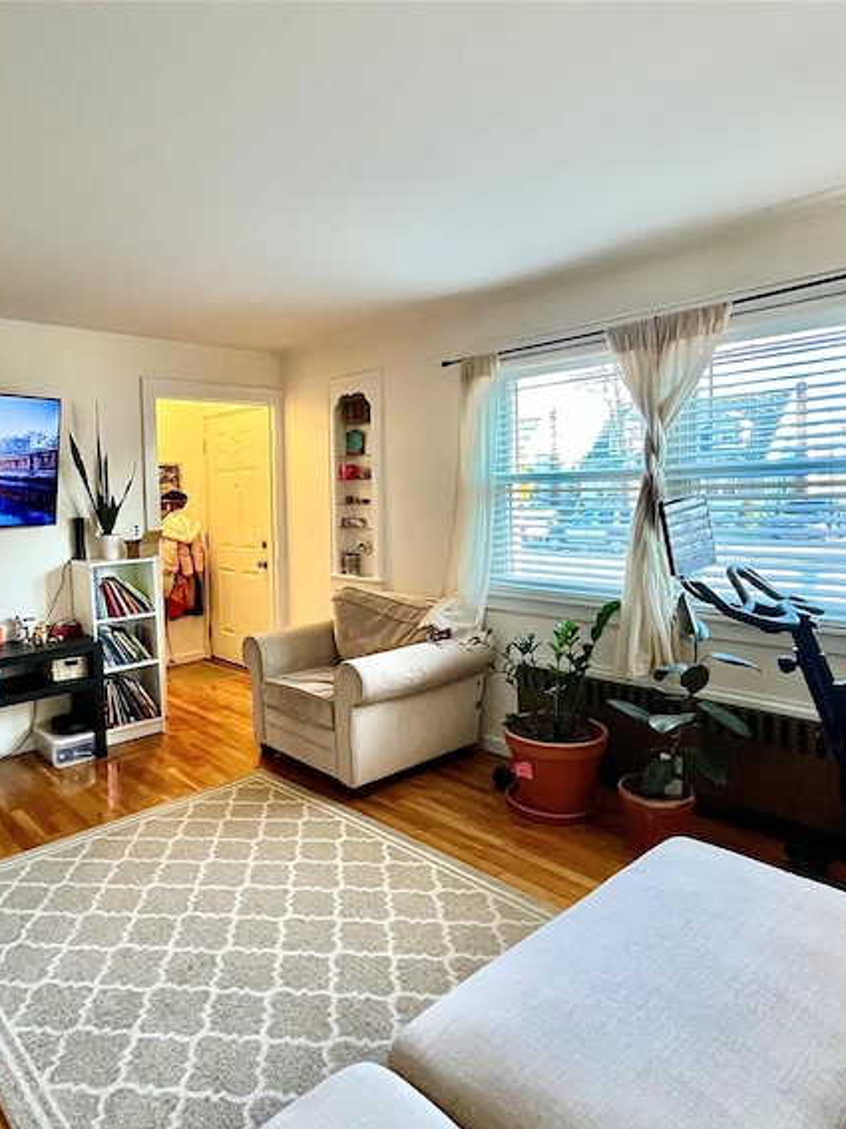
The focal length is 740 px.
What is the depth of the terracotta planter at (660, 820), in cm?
276.4
